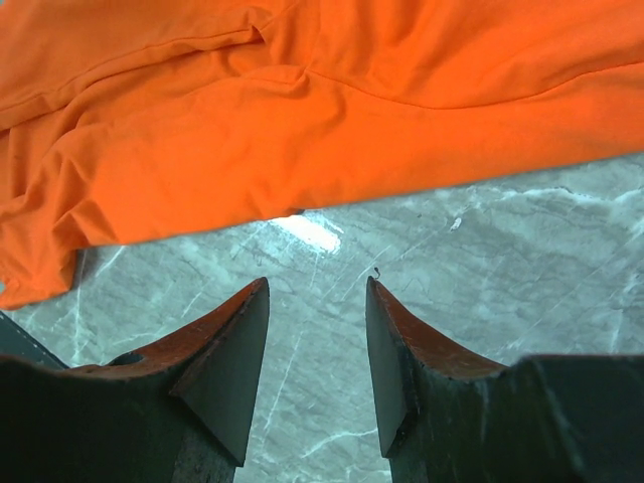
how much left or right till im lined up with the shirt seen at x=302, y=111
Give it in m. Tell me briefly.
Close to 0.012 meters to the left.

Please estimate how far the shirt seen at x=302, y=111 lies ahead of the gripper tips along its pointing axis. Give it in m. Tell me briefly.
0.126 meters.

